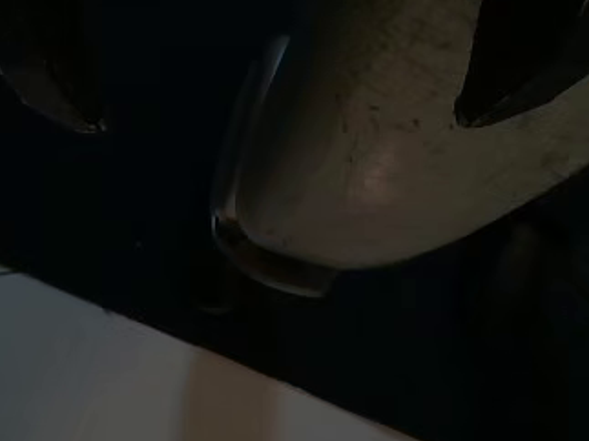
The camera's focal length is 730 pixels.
Need to know the nearer one: the surface at column 57, row 405 or the surface at column 46, row 73. Tell me briefly.
=> It's the surface at column 46, row 73.
Report the point-to-point distance between the surface at column 146, row 310 and the surface at column 55, row 101. (Unit: metres) Tell me briefly.
=> That's roughly 0.528 m.
Say the depth of the surface at column 103, row 403. (Unit: metres) Tell me briefly.
=> The surface at column 103, row 403 sits about 0.595 m away.
Estimate, in the real 3D scene, the distance from the surface at column 46, row 73 to the surface at column 26, row 79. (Unit: metres) Tell me briefly.
=> Around 0.003 m.
